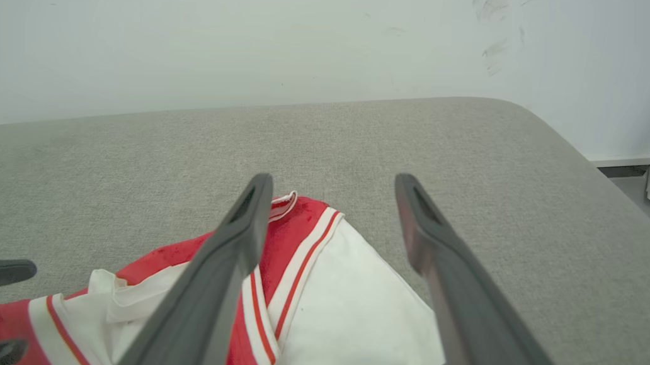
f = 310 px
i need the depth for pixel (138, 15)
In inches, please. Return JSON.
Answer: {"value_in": 22.0}
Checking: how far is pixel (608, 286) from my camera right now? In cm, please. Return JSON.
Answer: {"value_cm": 23.0}
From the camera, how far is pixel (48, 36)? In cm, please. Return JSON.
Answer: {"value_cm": 58.3}
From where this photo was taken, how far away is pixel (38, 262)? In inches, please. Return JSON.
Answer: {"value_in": 10.4}
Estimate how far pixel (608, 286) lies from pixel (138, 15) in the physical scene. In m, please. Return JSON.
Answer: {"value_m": 0.772}
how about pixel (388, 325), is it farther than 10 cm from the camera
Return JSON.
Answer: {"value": true}
